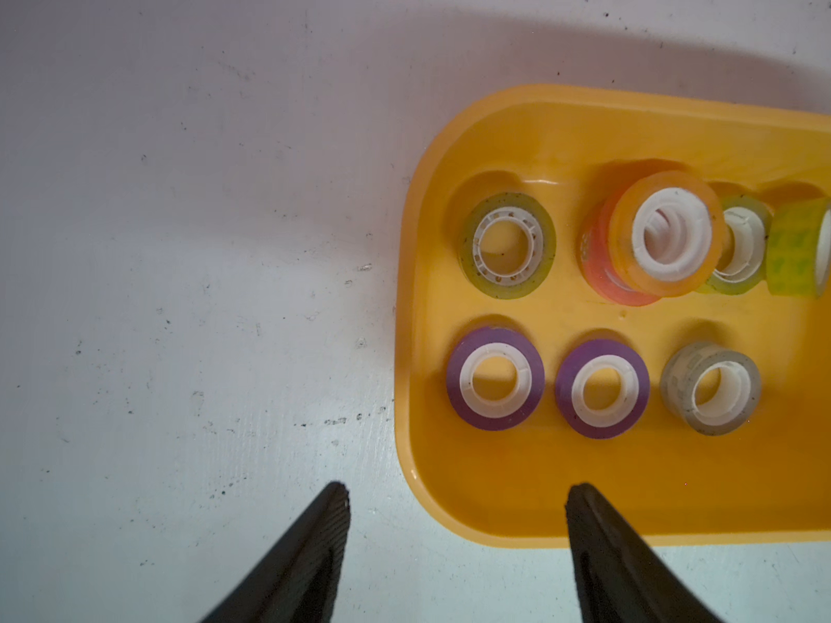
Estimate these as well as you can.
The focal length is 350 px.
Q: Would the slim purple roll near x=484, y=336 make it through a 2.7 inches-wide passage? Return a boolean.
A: true
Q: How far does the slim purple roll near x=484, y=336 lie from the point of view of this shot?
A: 7 inches
